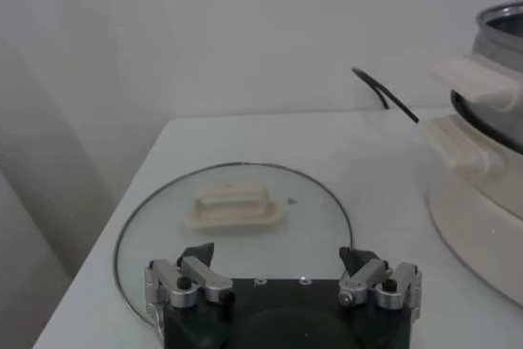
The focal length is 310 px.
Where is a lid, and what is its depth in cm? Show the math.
Position in the image: (254, 208)
Opposite edges: (113, 259), (341, 206)
Span in the image = √((341 − 113)² + (259 − 206)²) = 234 px
Actual span ≈ 28.6 cm
Depth = focal length × actual span ÷ span in the image = 310 × 28.6 ÷ 234 = 37.9 cm
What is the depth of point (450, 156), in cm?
27.0
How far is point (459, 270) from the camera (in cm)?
32.6
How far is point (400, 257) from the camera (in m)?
0.345
